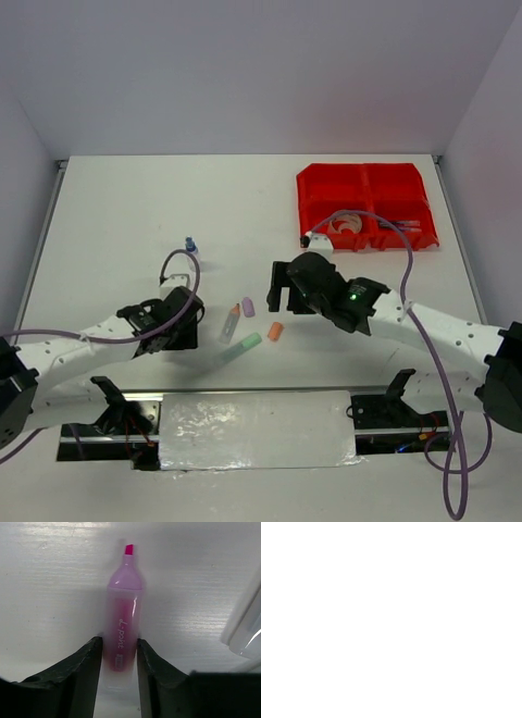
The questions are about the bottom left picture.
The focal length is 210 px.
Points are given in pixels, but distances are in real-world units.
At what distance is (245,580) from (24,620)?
0.15 m

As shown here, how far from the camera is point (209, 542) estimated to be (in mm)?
130

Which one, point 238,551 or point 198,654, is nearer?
point 238,551

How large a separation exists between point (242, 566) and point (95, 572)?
9.7 centimetres

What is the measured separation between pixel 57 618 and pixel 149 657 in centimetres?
7.4

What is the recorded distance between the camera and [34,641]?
147 mm

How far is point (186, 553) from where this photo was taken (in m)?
0.13

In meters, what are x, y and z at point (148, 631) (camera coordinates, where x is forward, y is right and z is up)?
(0.149, 0.013, -0.008)

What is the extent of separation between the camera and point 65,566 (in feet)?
0.43

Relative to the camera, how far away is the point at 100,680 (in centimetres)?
16.3

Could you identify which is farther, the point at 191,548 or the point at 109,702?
the point at 109,702

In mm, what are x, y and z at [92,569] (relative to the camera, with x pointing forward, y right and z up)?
(131, -25, 32)

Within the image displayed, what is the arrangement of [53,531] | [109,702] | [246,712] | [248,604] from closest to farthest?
1. [246,712]
2. [53,531]
3. [248,604]
4. [109,702]

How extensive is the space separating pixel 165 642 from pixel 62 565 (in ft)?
0.29

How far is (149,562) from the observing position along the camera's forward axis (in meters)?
0.13

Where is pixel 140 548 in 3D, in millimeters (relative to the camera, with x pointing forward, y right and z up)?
(129, 6, 44)

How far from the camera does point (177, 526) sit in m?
0.12

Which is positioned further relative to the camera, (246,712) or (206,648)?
(206,648)

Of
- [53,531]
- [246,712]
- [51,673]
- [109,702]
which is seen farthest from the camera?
[109,702]

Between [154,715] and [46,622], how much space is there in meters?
0.11

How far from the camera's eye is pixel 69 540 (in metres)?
0.12

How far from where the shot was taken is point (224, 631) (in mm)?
153
